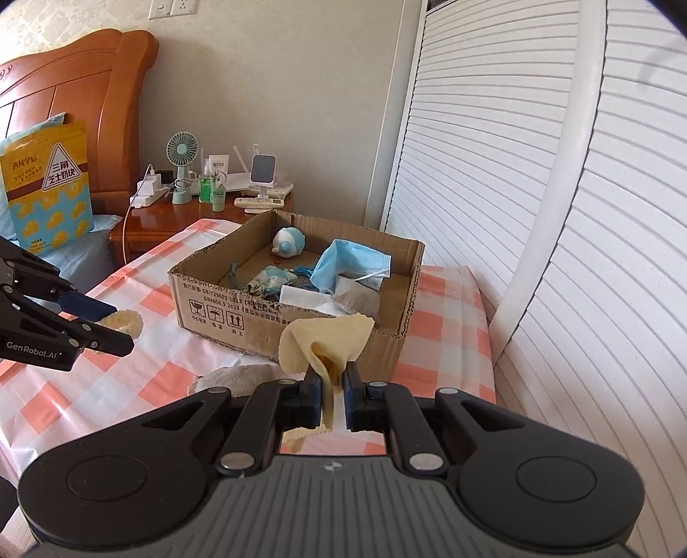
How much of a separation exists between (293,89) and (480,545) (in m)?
1.110

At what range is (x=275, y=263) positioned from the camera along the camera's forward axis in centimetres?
47.8

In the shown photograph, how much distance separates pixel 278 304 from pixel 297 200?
0.897 meters

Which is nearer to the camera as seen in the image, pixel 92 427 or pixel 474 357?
pixel 92 427

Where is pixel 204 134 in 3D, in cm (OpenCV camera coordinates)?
(-43.2, -54.0, 92.1)

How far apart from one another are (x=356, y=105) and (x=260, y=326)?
36.21 inches

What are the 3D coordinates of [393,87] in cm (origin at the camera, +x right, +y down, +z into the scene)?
(20.2, -68.6, 88.3)

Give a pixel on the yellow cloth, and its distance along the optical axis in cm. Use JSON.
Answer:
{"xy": [326, 339], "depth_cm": 14.0}

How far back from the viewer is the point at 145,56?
632 millimetres

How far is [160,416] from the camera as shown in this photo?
0.069 metres

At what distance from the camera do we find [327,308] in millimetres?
372

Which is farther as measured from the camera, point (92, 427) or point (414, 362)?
point (414, 362)

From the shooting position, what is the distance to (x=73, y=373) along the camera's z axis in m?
0.262

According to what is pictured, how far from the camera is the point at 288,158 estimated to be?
1014mm

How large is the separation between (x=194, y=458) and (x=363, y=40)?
1143 mm

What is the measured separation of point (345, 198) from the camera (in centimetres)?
112.2

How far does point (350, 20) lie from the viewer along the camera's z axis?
74.6 cm

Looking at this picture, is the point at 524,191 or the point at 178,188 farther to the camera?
the point at 178,188
